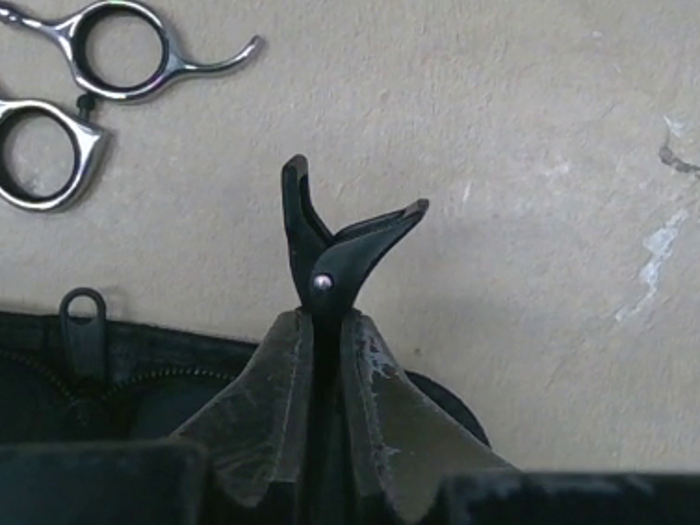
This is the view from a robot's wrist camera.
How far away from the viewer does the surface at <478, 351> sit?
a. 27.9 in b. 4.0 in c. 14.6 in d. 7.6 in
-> d. 7.6 in
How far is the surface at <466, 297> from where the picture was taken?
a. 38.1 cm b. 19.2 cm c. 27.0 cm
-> b. 19.2 cm
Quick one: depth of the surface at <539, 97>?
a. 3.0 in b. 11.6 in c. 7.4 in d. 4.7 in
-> c. 7.4 in
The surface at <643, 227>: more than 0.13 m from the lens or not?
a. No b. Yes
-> b. Yes
